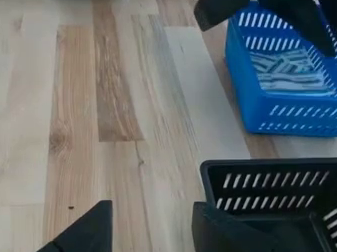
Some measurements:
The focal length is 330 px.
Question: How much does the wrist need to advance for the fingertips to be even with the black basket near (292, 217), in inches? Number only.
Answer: 4.6

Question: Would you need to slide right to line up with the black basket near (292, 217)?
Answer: yep

